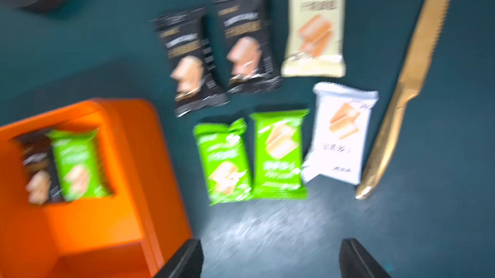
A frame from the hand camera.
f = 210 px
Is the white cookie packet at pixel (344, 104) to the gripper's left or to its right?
Relative to the end effector, the white cookie packet at pixel (344, 104) falls on the right.
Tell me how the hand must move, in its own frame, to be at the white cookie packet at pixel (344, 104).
The fingertips will meet the white cookie packet at pixel (344, 104) after a gripper-frame move of 6.9 centimetres to the right, 2.3 centimetres up and 12.5 centimetres forward.
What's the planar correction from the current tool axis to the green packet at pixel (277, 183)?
To center the green packet at pixel (277, 183) on the tool axis, the gripper moves 0.9 centimetres to the right and 4.8 centimetres down.
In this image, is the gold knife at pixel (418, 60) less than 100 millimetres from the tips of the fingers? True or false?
false
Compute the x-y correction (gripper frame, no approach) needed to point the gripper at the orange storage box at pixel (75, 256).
In the tool frame, pointing the fingers straight at the orange storage box at pixel (75, 256) calls for a shift of 24.7 centimetres to the left and 16.5 centimetres down.
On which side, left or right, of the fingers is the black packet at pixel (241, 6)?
To bring the tool in line with the black packet at pixel (241, 6), nudge it left.
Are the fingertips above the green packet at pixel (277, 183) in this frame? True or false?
False.
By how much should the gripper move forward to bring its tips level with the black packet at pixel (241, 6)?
For the fingertips to be even with the black packet at pixel (241, 6), the arm must advance 15.6 centimetres.
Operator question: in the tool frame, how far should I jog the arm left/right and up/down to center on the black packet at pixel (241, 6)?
To line the gripper up with the black packet at pixel (241, 6) in its own frame, it should move 2.5 centimetres to the left and 9.9 centimetres up.
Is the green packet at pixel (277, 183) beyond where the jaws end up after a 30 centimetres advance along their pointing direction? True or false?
false
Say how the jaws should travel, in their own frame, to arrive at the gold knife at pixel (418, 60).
The fingertips will meet the gold knife at pixel (418, 60) after a gripper-frame move of 13.4 centimetres to the right, 5.8 centimetres up and 13.8 centimetres forward.
